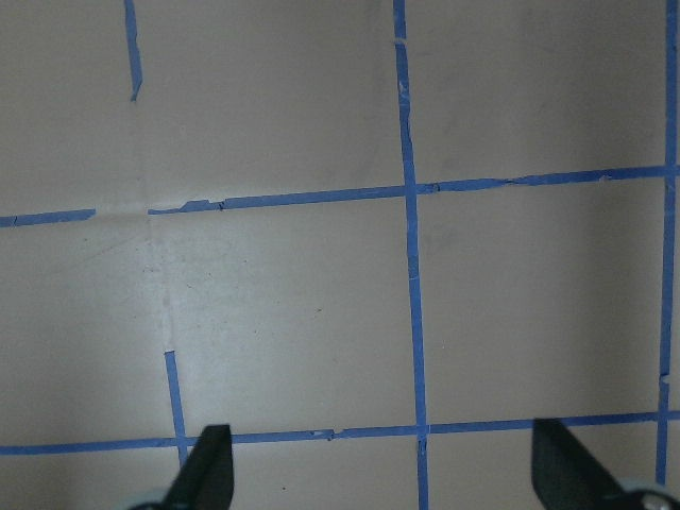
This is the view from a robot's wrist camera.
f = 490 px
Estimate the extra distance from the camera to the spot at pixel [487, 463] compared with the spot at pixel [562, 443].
37.3cm
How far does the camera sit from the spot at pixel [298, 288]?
48.0cm
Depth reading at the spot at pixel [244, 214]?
47.1cm
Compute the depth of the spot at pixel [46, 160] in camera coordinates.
46.9cm
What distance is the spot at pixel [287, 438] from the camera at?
50.4cm
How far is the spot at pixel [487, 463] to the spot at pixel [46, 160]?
52.5cm
